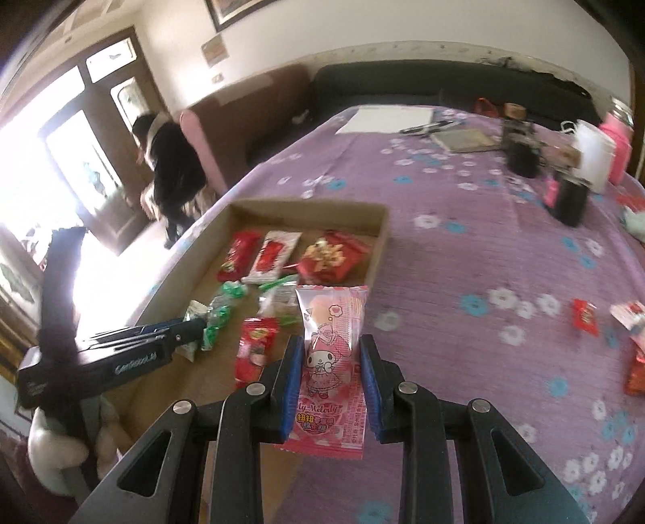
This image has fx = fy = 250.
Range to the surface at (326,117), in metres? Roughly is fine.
Maybe 1.37 m.

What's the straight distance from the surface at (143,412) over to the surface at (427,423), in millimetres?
254 mm

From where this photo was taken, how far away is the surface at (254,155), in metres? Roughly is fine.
1.23 m or so.

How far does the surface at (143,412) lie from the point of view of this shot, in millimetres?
Roughly 166 mm.

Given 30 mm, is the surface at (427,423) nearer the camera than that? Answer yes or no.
No

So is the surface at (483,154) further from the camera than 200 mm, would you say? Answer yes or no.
Yes

